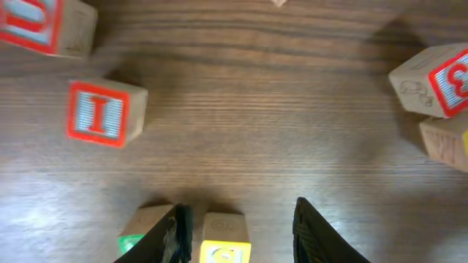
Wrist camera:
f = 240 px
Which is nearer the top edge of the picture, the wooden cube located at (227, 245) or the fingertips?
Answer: The fingertips.
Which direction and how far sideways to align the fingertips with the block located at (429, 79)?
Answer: 10.5 cm right.
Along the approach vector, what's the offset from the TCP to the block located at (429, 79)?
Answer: 5.4 cm.
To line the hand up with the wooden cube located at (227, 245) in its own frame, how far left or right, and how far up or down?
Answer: 0.4 cm left, then 5.4 cm down.
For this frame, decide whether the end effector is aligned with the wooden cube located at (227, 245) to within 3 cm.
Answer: No.
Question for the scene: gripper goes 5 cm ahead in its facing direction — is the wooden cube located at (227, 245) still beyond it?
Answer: No.
